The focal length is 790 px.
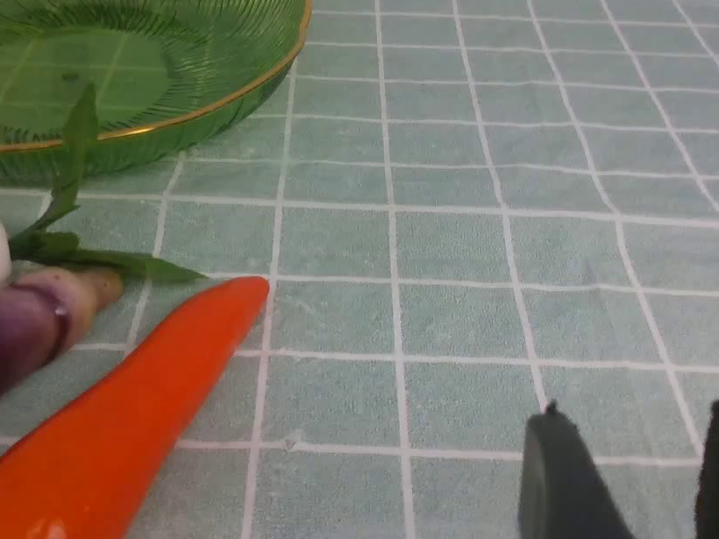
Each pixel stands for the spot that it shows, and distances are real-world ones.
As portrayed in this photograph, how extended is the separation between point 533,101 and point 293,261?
176 mm

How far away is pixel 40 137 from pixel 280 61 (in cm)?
11.7

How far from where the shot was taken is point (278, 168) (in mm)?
360

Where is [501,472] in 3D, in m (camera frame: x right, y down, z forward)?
(0.044, 0.063, 0.247)

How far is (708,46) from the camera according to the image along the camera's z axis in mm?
471

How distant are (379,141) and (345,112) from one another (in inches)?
1.18

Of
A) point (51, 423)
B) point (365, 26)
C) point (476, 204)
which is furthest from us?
point (365, 26)

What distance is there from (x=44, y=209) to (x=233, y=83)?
0.402ft

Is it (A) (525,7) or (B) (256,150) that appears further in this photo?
(A) (525,7)

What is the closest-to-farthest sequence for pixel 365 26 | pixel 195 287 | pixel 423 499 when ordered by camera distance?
pixel 423 499 < pixel 195 287 < pixel 365 26

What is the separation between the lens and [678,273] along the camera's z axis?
320 millimetres

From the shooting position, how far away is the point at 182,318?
0.857ft

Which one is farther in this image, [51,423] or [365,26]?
[365,26]

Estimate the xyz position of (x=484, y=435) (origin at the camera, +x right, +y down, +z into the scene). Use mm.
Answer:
(40, 53, 257)

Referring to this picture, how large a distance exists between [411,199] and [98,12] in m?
0.24

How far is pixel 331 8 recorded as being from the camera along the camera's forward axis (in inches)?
19.23

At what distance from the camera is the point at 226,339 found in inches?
10.34

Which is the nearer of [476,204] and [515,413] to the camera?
[515,413]

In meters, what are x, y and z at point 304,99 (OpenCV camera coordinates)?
(-0.028, -0.087, 0.407)

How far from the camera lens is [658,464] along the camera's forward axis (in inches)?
9.94

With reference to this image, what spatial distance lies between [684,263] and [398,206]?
117 mm

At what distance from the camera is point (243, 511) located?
0.23 metres

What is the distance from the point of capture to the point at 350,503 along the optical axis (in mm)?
236
